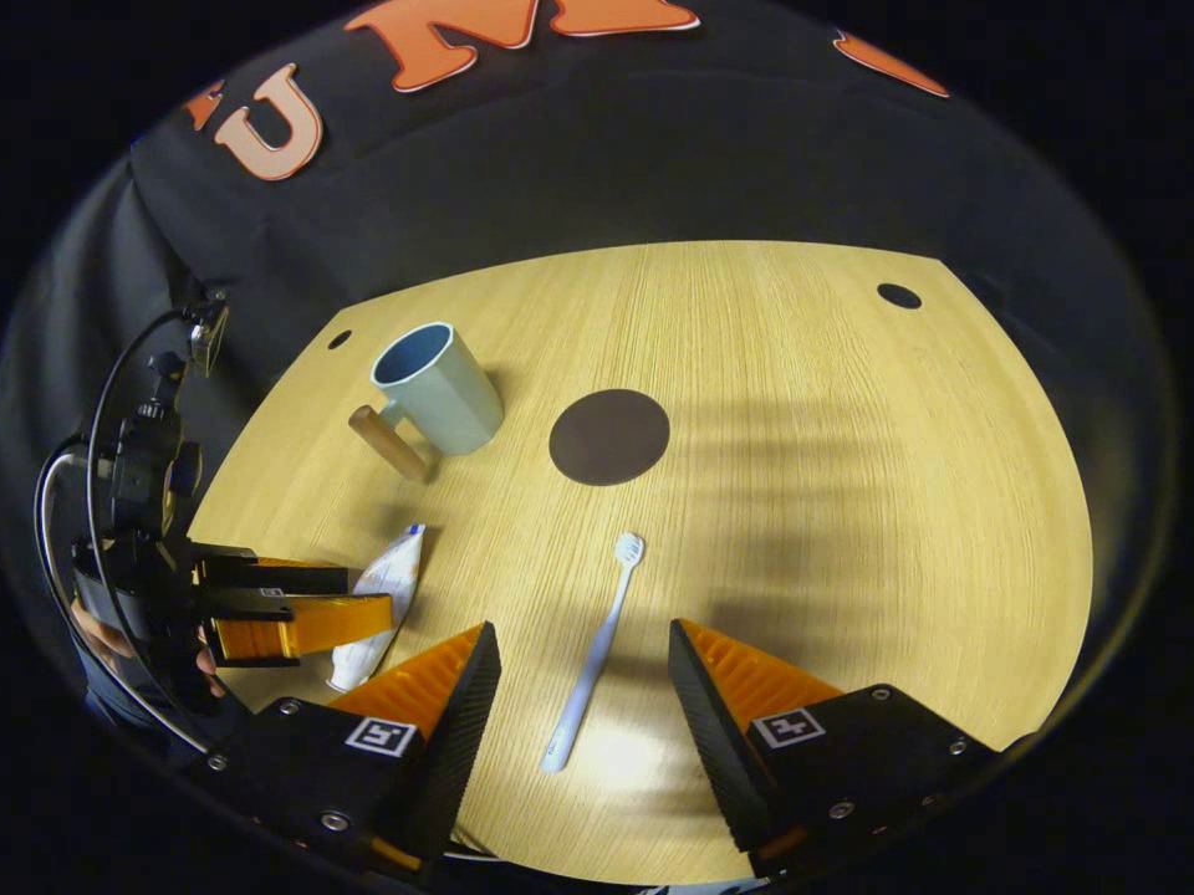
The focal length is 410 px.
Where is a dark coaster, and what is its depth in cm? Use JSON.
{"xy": [610, 430], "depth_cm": 28.1}
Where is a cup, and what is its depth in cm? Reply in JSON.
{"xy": [427, 374], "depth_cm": 24.0}
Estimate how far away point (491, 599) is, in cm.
23.8
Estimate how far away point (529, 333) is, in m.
0.375
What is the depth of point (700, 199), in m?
0.348
